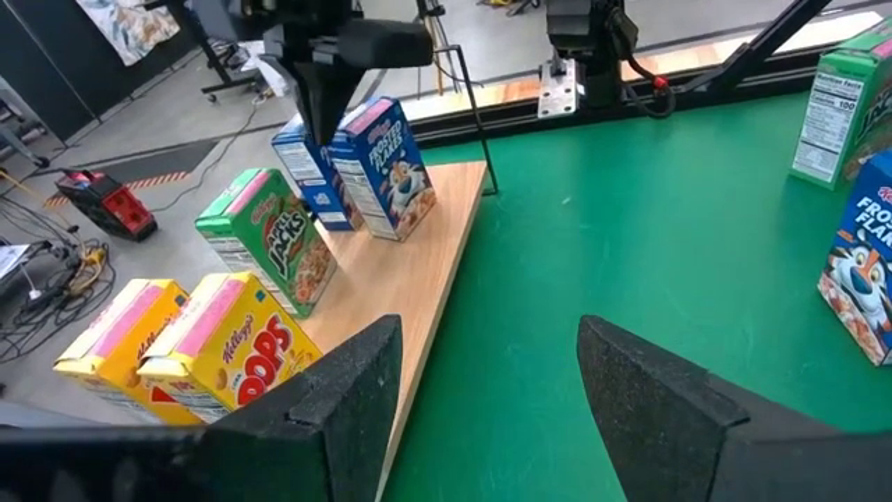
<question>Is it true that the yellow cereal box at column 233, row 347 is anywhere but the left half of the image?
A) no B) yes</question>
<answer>A</answer>
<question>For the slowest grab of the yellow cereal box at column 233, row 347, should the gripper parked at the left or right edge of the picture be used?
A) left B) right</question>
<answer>B</answer>
